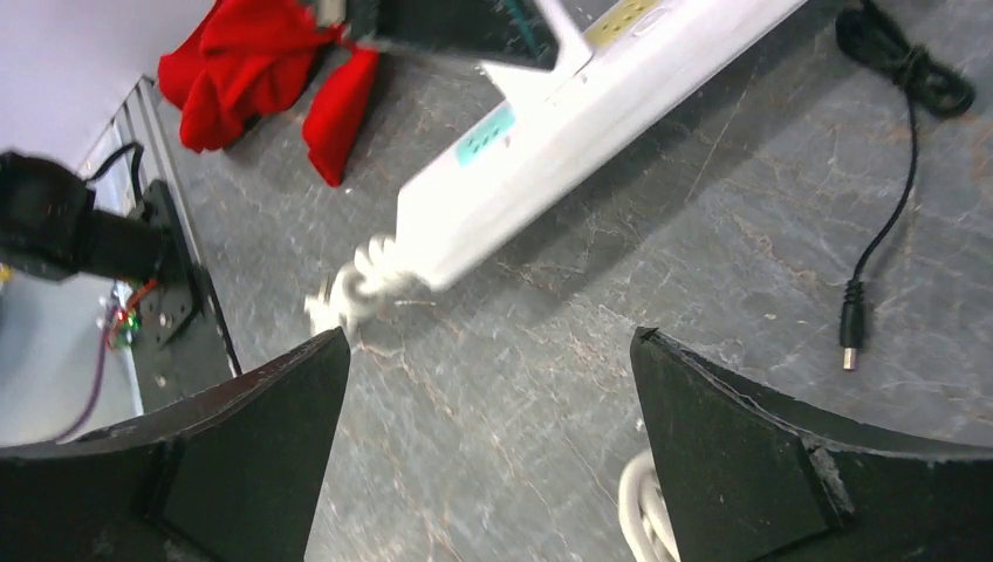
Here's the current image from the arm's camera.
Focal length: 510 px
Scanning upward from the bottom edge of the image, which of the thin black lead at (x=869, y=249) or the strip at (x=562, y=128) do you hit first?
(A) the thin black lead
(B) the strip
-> (A)
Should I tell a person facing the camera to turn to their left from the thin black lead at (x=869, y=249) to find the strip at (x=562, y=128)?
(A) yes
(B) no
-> (B)
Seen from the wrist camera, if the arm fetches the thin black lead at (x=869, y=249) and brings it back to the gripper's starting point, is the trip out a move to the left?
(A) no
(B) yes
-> (A)
